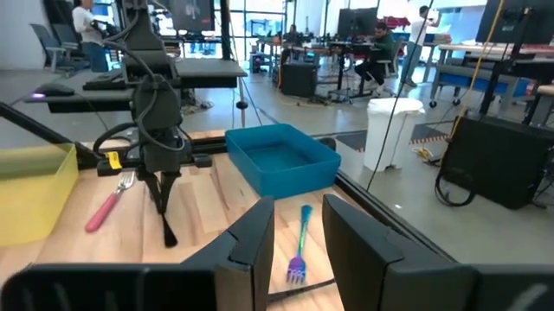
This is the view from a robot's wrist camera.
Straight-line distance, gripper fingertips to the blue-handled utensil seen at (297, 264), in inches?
12.7 in

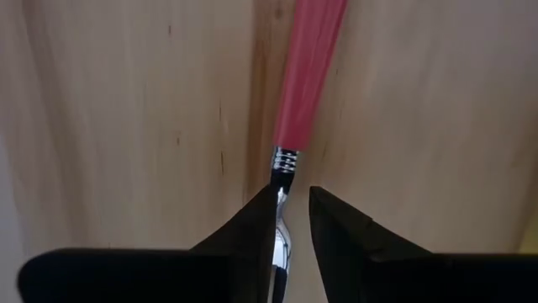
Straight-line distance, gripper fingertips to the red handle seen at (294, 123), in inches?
1.3 in

